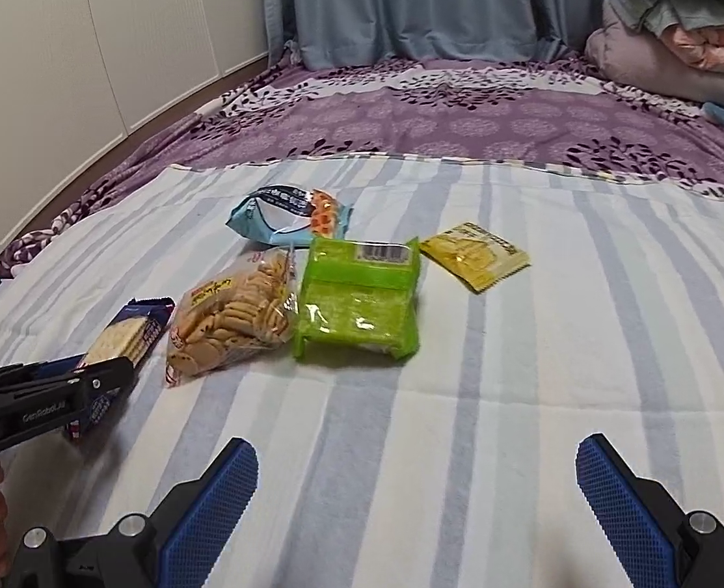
### depth check: the spot at pixel (626, 228) vs the spot at pixel (659, 181), which is farther
spot at pixel (659, 181)

### Guess how far the spot at pixel (574, 205) is from the lens. (in cm) A rough figure will do. Just the number.
34

### What's the camera's distance to the spot at pixel (308, 71) in cm? A rough figure will do. Just the number.
130

